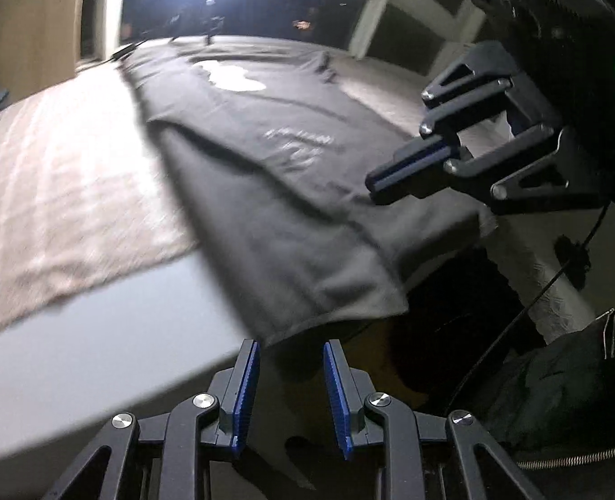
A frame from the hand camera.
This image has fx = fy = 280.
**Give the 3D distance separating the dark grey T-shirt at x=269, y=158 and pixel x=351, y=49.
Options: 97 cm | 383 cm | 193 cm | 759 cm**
97 cm

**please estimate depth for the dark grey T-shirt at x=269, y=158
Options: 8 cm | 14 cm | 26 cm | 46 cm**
26 cm

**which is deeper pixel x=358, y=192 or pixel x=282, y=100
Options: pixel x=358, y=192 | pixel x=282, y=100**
pixel x=282, y=100

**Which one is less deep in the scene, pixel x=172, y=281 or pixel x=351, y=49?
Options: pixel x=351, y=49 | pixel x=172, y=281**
pixel x=172, y=281

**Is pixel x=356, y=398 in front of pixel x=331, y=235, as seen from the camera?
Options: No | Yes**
Yes

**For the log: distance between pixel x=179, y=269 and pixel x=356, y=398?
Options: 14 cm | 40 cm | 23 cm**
14 cm

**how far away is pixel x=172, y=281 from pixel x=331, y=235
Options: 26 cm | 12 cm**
12 cm

